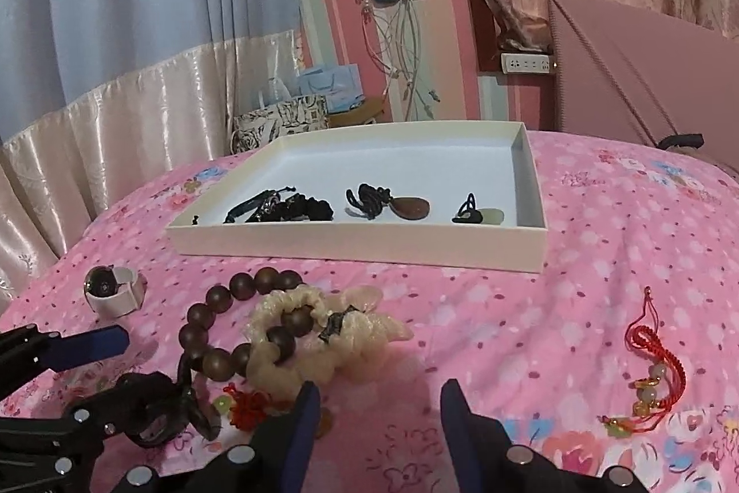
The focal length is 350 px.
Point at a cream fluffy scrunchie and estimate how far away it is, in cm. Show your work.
Pixel: (355, 353)
Opposite edges: (251, 355), (388, 315)
Size in pixels = sqrt((388 - 251)^2 + (355 - 315)^2) = 143 px
Physical size: about 7.3 cm
Distance from the camera = focal length * physical size / size in pixels = 350 * 7.3 / 143 = 17.9 cm
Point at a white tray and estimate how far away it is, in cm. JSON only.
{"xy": [438, 161], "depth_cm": 36.7}
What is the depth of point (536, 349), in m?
0.167
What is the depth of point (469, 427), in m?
0.090
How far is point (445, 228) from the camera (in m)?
0.212
